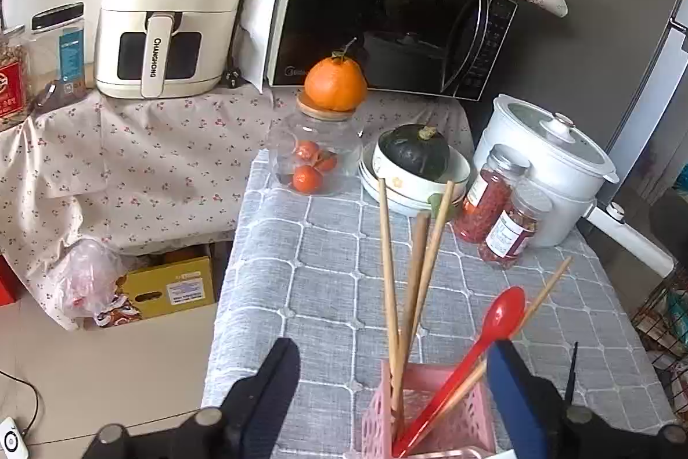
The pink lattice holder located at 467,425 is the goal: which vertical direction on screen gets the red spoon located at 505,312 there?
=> down
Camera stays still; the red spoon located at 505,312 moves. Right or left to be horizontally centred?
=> left
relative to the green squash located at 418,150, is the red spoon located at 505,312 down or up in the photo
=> down
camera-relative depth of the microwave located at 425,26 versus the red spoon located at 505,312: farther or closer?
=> farther
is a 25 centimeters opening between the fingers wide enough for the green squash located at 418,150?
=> yes
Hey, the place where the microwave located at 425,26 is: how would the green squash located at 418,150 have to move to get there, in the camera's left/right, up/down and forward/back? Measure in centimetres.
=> right 1.8 centimeters / up 23.9 centimeters / forward 2.6 centimeters
